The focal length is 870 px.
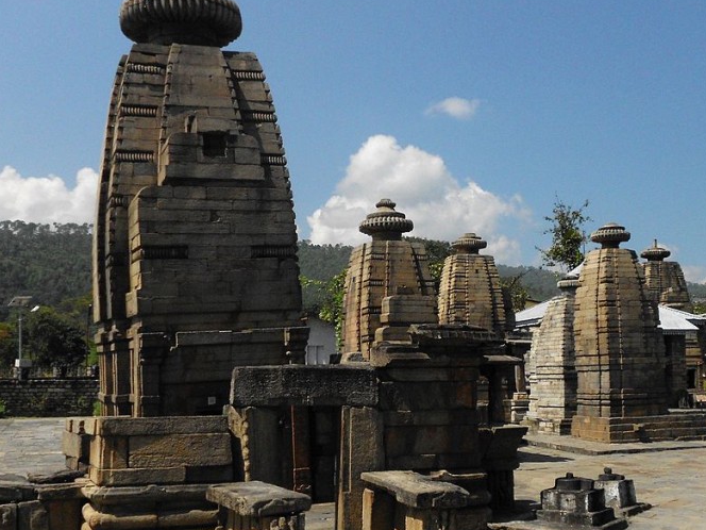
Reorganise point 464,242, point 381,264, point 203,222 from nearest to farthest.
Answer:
point 203,222 < point 381,264 < point 464,242

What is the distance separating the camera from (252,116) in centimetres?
1171

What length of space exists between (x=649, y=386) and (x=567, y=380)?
2744 millimetres

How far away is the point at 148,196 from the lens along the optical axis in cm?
1073

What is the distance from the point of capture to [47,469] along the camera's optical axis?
9.91m

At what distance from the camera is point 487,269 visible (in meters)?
24.4

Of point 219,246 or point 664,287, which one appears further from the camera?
point 664,287

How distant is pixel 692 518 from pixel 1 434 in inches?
843

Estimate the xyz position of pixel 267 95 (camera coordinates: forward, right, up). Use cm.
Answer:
(1192, -114, 228)

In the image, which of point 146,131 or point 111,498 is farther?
point 146,131

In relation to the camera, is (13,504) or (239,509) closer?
(239,509)

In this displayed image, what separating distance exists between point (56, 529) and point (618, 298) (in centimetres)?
1460

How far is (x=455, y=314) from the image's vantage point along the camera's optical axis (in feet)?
77.9

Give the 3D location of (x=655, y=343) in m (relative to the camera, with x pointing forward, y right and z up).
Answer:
(19.97, 7.08, -1.82)

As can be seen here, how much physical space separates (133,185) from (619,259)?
12.6 meters

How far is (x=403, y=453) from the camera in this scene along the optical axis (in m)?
8.88

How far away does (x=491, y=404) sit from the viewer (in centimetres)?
1832

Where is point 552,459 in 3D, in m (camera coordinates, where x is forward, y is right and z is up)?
(17.03, 3.97, -3.87)

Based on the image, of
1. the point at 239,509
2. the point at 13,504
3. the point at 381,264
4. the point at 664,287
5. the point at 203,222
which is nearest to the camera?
the point at 239,509

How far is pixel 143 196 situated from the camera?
35.1ft

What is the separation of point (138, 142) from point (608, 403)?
41.5 feet

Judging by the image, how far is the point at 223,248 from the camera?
1084 cm

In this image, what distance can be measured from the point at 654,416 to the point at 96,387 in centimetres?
2282
